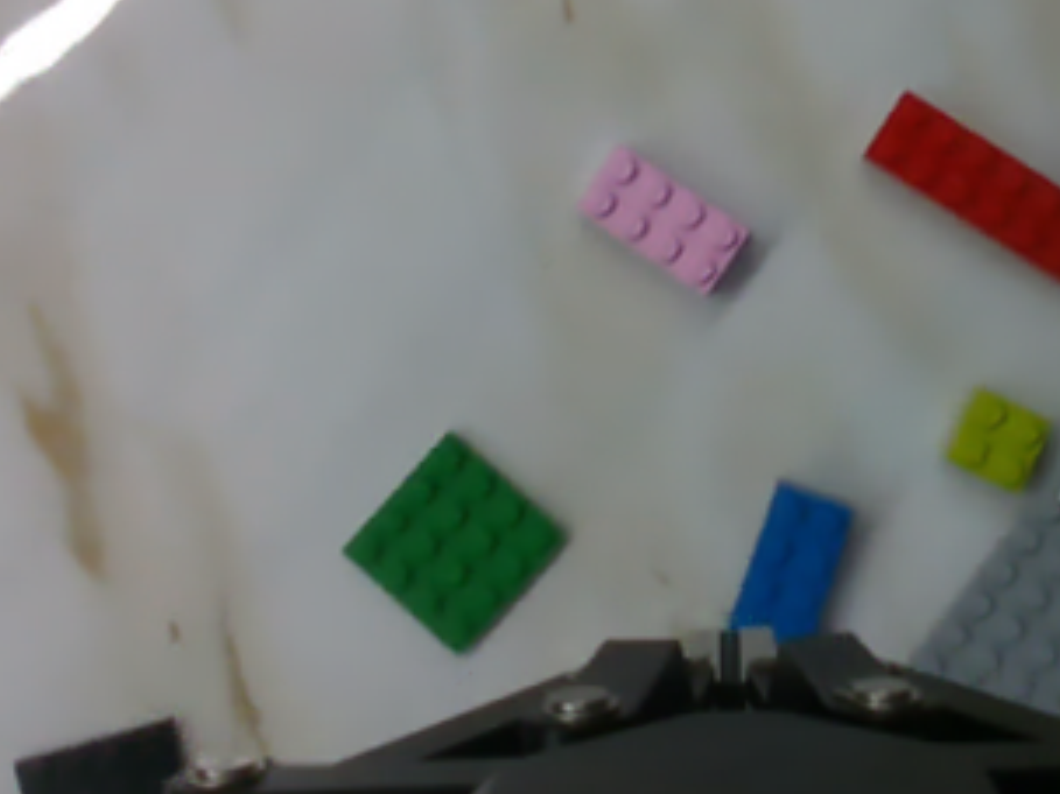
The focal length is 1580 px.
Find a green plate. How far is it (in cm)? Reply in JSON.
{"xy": [460, 536], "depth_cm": 31.8}
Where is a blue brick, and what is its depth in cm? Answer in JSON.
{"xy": [792, 561], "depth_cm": 31.3}
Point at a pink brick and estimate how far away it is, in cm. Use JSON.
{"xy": [673, 218], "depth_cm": 31.4}
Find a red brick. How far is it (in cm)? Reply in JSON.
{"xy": [981, 183], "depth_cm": 31.4}
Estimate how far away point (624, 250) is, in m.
0.323
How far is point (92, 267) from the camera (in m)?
0.323
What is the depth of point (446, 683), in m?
0.318
